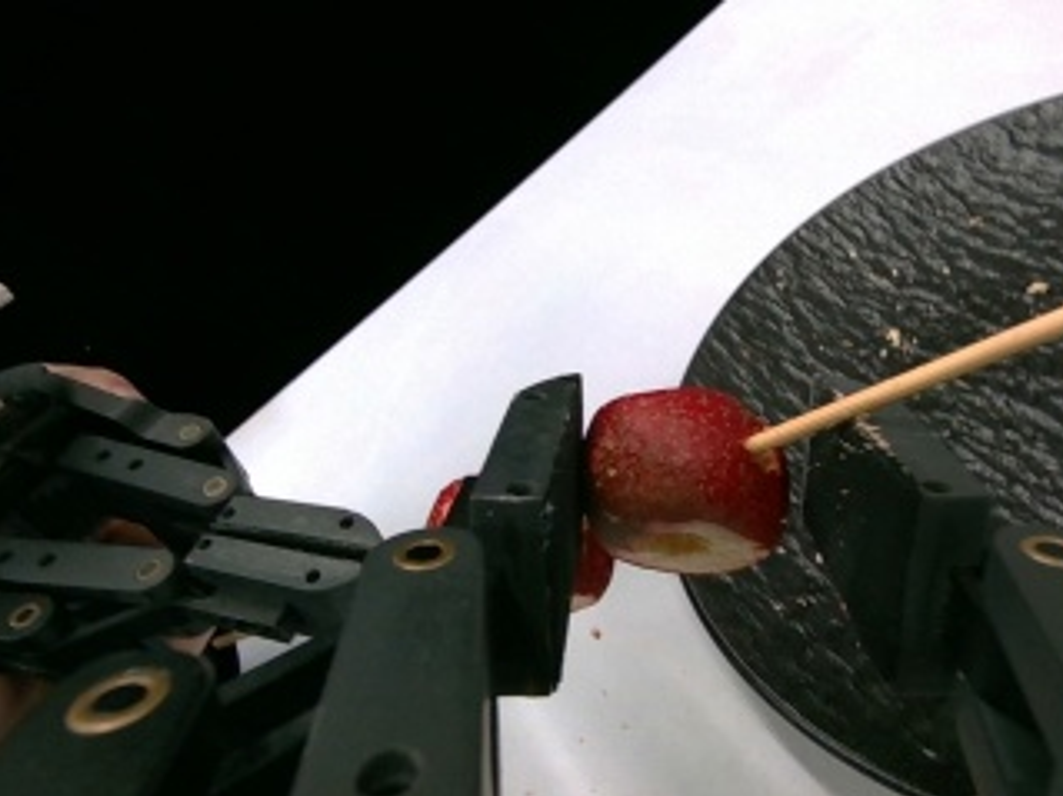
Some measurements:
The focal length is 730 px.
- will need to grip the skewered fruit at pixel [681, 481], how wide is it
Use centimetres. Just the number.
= 2.6
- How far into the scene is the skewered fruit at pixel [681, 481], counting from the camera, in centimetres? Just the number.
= 9.3
